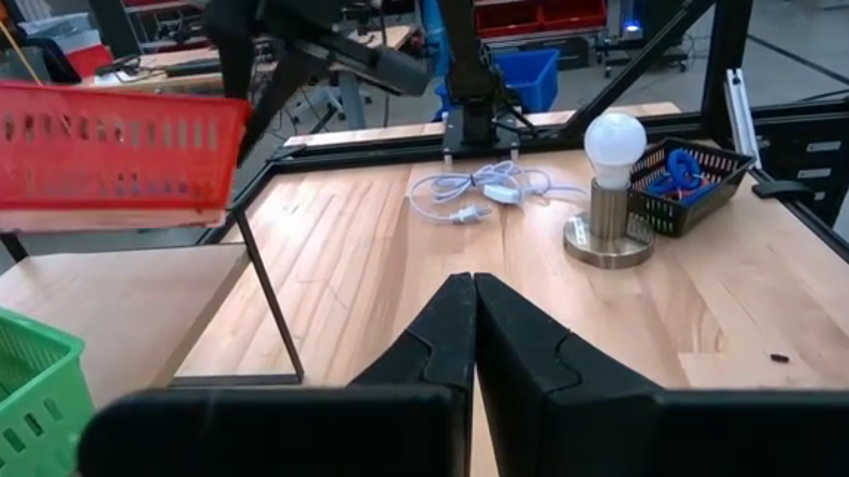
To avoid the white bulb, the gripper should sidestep left.
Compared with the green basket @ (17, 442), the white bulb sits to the right in the photo.
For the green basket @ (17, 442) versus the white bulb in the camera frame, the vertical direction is down.
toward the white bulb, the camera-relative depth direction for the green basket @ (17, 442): farther
